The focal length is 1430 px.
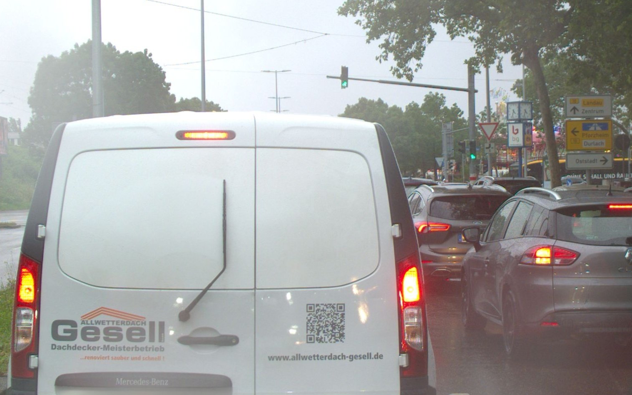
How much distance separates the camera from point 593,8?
38135 millimetres

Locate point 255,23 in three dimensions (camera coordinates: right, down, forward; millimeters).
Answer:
(-232, -666, 5493)

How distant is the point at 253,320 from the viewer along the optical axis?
5465 millimetres

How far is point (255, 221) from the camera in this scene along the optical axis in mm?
5483

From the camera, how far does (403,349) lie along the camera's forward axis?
217 inches

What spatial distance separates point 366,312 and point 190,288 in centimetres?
69

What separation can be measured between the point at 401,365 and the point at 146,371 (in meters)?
0.98

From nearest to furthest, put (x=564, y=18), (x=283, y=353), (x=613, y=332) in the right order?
(x=283, y=353) → (x=613, y=332) → (x=564, y=18)

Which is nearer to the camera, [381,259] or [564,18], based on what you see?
[381,259]

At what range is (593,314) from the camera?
11.4 m

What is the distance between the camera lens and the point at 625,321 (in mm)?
11361

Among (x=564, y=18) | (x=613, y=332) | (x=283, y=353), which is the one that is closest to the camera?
(x=283, y=353)

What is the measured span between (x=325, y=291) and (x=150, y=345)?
2.31ft

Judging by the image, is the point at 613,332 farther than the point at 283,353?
Yes

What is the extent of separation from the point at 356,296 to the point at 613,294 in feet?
20.4

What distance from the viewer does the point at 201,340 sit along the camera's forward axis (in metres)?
5.46

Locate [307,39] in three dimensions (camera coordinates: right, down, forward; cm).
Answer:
(-3, -61, 555)

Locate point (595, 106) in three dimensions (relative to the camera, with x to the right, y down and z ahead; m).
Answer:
(8.51, -2.76, 43.58)

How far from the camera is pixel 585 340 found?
1169cm

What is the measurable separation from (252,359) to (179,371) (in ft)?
0.94

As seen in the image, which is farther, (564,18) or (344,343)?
(564,18)

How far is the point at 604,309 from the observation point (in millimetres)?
11344

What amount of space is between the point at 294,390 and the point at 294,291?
0.38 metres
